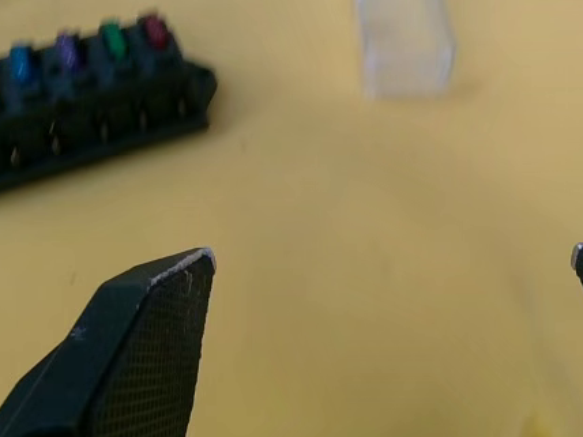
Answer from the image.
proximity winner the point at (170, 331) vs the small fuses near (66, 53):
the point at (170, 331)
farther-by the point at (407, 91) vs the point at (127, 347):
16.2 cm
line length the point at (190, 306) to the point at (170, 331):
1.1 cm
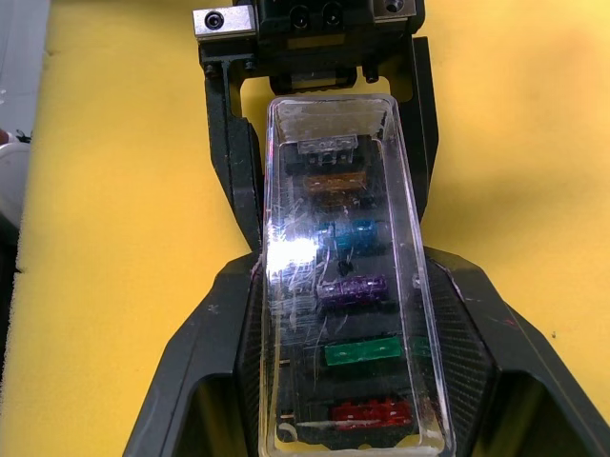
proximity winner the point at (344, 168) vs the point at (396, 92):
the point at (344, 168)
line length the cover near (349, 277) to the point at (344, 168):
3.2 cm
